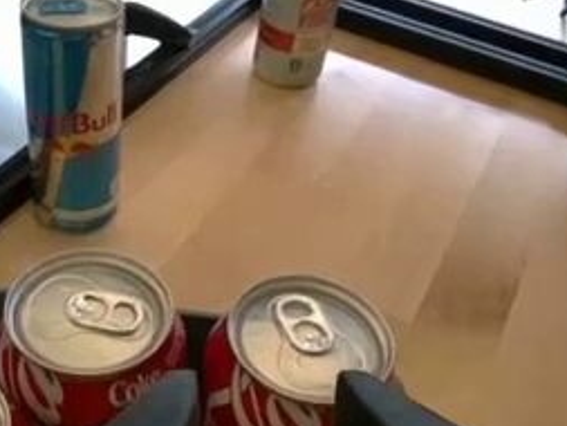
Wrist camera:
**Question:** What distance is the surface at (19,252) from the camera at?
**Answer:** 406 mm

**Question:** Measured from the camera, is the surface at (211,346) farther than the surface at (218,151)?
**Answer:** no

**Question:** How far off is the surface at (460,214) from the surface at (19,252)?
**Answer:** 290 mm

**Question:** How far does the camera sit from the surface at (460,214)?
**Answer:** 509 mm

**Question:** Can you estimate how far the surface at (101,196) is from the surface at (218,151)?
**Answer:** 116 mm

**Question:** Give me the depth of the surface at (456,238).
**Answer:** 489 mm

